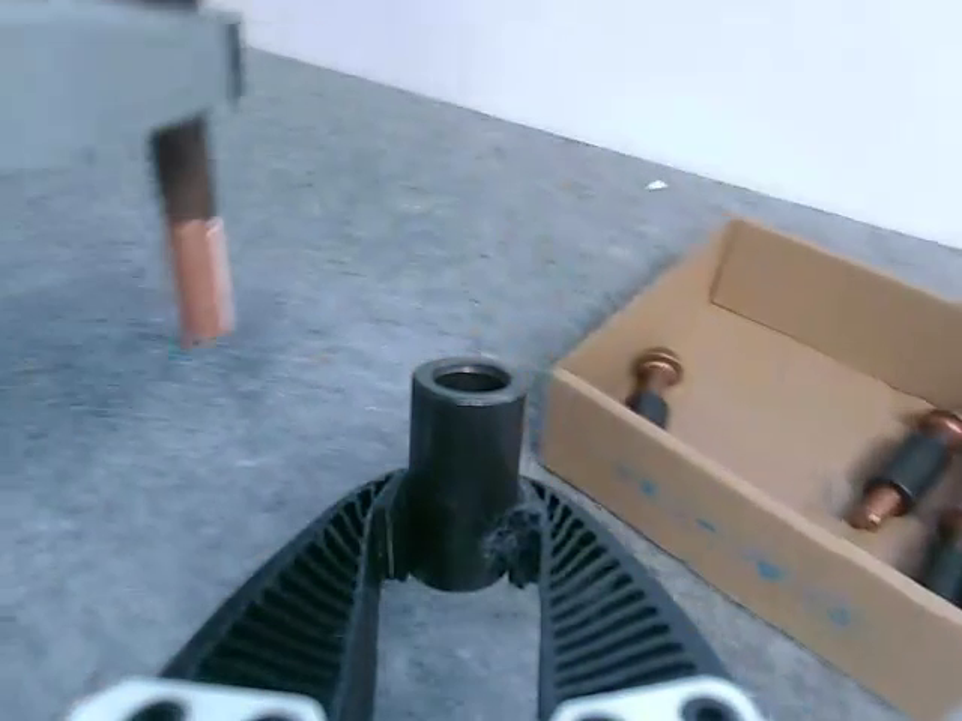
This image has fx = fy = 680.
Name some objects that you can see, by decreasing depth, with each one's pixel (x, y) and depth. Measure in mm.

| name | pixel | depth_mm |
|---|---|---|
| cardboard box | [806, 364] | 321 |
| copper and black plunger | [657, 370] | 294 |
| copper and black plunger | [922, 458] | 259 |
| copper and black plunger | [197, 244] | 126 |

